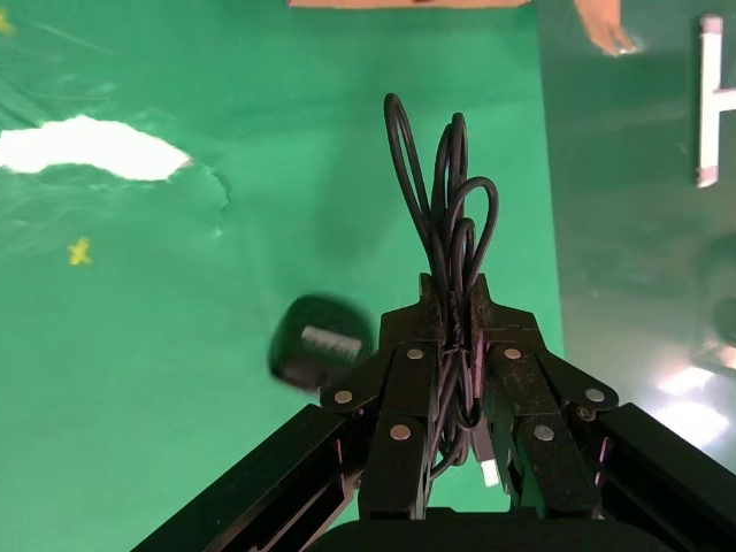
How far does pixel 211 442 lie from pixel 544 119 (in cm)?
34.2

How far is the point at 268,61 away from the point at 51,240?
161 mm

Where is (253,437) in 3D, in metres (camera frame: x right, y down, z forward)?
(-0.077, 0.111, 0.351)

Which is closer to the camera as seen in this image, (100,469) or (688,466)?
(688,466)

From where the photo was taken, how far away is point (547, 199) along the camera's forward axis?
1.314 ft

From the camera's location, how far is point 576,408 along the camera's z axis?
0.094m

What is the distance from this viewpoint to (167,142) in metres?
0.304

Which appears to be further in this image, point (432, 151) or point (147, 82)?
point (432, 151)

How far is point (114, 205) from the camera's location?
0.987ft

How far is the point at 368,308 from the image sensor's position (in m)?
0.364

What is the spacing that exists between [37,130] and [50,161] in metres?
0.016

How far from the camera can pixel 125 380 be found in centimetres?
31.9

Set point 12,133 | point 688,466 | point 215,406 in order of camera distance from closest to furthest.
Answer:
point 688,466 → point 12,133 → point 215,406

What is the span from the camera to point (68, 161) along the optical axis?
0.290 metres

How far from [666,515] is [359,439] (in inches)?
2.20

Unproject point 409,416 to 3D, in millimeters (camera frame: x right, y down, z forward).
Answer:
(8, 26, 92)

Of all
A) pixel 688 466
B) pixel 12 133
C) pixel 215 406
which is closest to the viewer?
pixel 688 466

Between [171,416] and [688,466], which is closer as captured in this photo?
[688,466]

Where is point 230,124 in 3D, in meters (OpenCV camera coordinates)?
(-0.082, -0.091, 0.313)

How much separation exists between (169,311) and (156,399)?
0.188 feet

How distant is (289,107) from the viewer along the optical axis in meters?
0.323

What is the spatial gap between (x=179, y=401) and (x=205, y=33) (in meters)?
0.224

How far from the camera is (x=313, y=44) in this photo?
321mm
